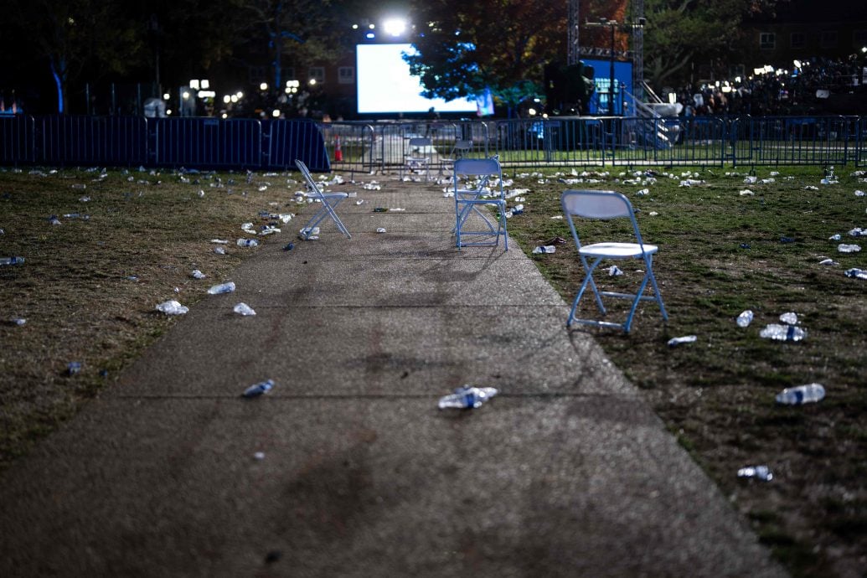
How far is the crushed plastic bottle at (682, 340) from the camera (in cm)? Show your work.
Edge pixels: (667, 343), (697, 338)
Physical span ~ 19.1 cm
Span in pixels = sqrt((697 - 667)**2 + (343 - 338)**2) = 30 px
Focal length ~ 1020 px
Distance from the camera = focal length * physical span / span in pixels = 1020 * 19.1 / 30 = 649.4 cm
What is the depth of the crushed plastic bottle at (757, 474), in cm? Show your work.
Edge pixels: (737, 470), (773, 475)
Physical span ~ 15.0 cm
Span in pixels = sqrt((773 - 737)**2 + (475 - 470)**2) = 36 px
Distance from the camera = focal length * physical span / span in pixels = 1020 * 15.0 / 36 = 425.0 cm
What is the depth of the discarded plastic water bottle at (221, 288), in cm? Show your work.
Edge pixels: (207, 292), (235, 285)
Physical span ~ 24.0 cm
Span in pixels = sqrt((235 - 207)**2 + (292 - 285)**2) = 29 px
Distance from the camera = focal length * physical span / span in pixels = 1020 * 24.0 / 29 = 844.1 cm
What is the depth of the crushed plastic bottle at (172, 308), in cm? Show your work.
Edge pixels: (155, 308), (188, 308)
Physical span ~ 24.7 cm
Span in pixels = 188 - 155 = 33 px
Distance from the camera = focal length * physical span / span in pixels = 1020 * 24.7 / 33 = 763.5 cm
